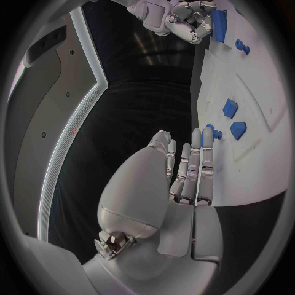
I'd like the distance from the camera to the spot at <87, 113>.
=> 113.6 centimetres.
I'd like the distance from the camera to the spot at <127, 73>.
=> 120.0 centimetres.
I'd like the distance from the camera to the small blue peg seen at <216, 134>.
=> 11.3 centimetres.
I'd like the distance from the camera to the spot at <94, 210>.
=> 55.9 centimetres.
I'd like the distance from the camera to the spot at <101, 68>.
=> 115.6 centimetres.
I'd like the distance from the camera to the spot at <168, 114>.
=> 77.5 centimetres.
